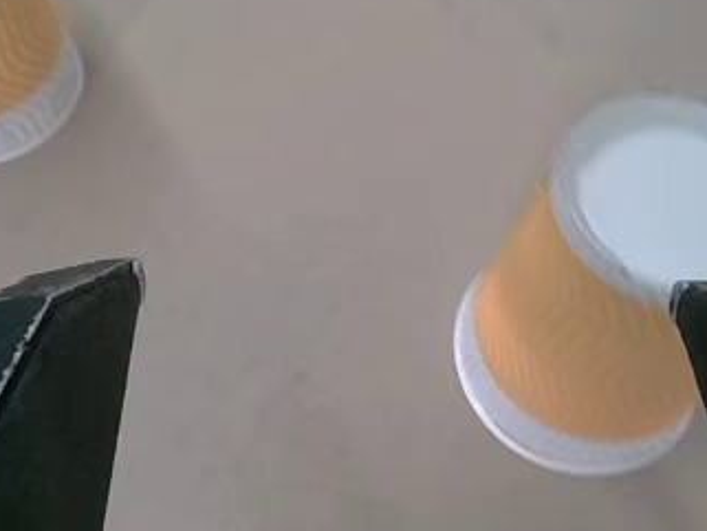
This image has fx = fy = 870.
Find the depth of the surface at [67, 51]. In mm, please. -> 291 millimeters
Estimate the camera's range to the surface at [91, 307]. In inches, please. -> 3.3 inches
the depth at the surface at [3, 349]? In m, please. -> 0.069 meters
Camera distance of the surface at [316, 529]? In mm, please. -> 232 millimeters
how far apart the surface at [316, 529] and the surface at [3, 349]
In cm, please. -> 17.6 centimeters
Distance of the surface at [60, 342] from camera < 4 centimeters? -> no
